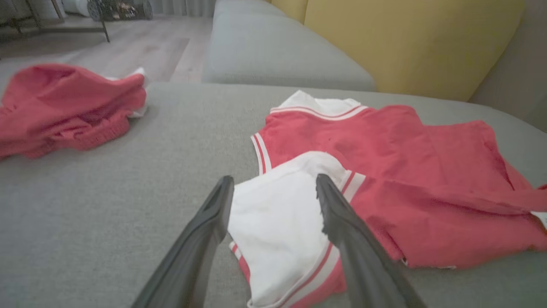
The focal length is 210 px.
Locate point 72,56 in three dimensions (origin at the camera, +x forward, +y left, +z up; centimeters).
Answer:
(139.9, 142.4, 75.5)

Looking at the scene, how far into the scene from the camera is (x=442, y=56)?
580mm

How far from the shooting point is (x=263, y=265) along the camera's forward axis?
15.9 cm

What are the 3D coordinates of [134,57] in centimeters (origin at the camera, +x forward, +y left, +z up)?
(151.1, 103.5, 78.5)

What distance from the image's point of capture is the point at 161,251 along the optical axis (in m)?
0.167

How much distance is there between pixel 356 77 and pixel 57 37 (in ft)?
8.349

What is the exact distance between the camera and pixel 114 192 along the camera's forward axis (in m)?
0.199

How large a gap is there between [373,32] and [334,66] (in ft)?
0.856

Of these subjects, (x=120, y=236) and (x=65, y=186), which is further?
(x=65, y=186)

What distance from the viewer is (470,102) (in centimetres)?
71.8

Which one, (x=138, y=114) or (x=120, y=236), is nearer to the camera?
(x=120, y=236)

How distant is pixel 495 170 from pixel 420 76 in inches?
18.09

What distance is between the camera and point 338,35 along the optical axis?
99.1cm

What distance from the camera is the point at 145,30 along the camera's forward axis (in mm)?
2150

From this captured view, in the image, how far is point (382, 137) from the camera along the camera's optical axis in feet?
0.883

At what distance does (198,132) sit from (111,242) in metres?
0.156

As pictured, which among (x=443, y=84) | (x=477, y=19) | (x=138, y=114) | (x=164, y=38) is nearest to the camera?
(x=138, y=114)

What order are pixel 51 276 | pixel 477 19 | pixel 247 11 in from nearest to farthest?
pixel 51 276 → pixel 477 19 → pixel 247 11

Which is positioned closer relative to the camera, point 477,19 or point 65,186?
point 65,186

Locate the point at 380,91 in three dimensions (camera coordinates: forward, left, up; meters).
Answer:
(0.733, -0.380, 0.255)

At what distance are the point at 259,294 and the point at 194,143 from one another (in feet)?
0.610

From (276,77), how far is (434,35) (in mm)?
452

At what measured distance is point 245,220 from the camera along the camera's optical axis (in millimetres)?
186
